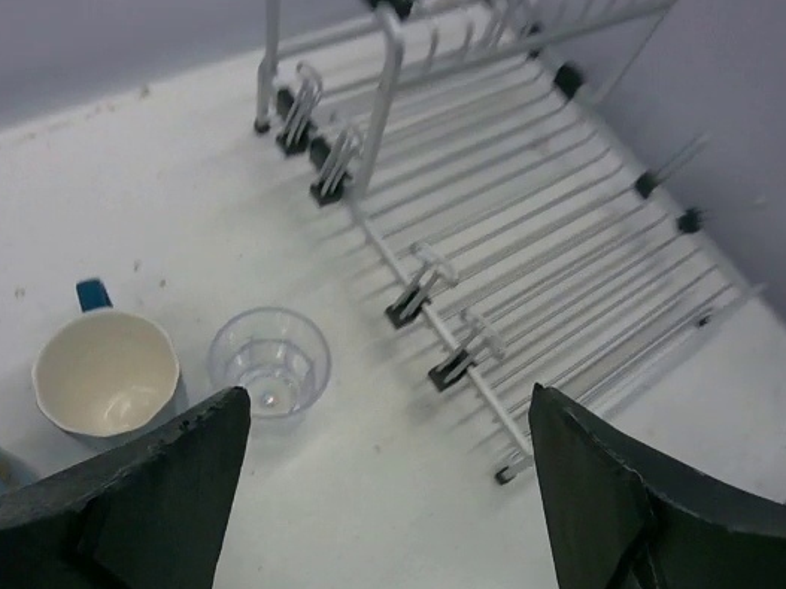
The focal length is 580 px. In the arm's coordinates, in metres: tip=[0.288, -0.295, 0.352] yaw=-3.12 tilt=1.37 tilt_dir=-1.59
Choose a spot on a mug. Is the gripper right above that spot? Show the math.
Mug: pixel (106, 375)
Spot straight below the gripper: (296, 586)
Offset right in the image ≈ -0.135 m
Offset up in the image ≈ 0.104 m
Image right, in the arm's axes = (cos(yaw), sin(yaw)) = (cos(-3.12), sin(-3.12)) = (-1.000, -0.022)
Image up, in the arm's axes = (-sin(yaw), cos(yaw)) = (0.022, -1.000)
Move = offset right * image right + offset up * image up = -0.135 * (-1.000, -0.022) + 0.104 * (0.022, -1.000) = (0.137, -0.101) m
Target = tip + move = (0.288, -0.295) + (0.137, -0.101) = (0.425, -0.396) m
Length of the move = sqrt(0.137^2 + (-0.101)^2) = 0.170 m
Lined up (within 0.02 m)? 0.170 >= 0.02, so no
